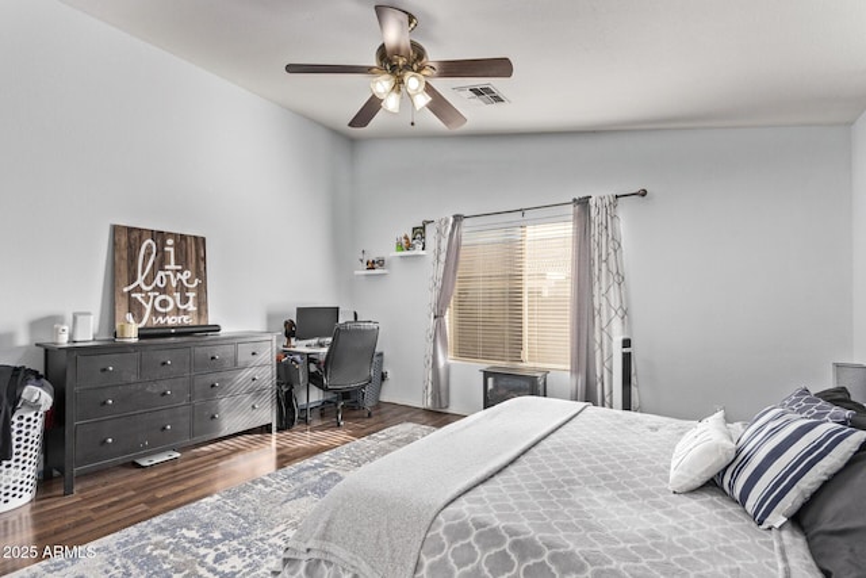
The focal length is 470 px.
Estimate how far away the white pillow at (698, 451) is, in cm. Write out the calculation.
Endpoints: (668, 486), (735, 434)
Physical span: about 28.7 cm
Span in the image = sqrt((735 - 668)^2 + (486 - 434)^2) = 85 px
Depth = focal length * physical span / span in the image = 470 * 28.7 / 85 = 158.7 cm
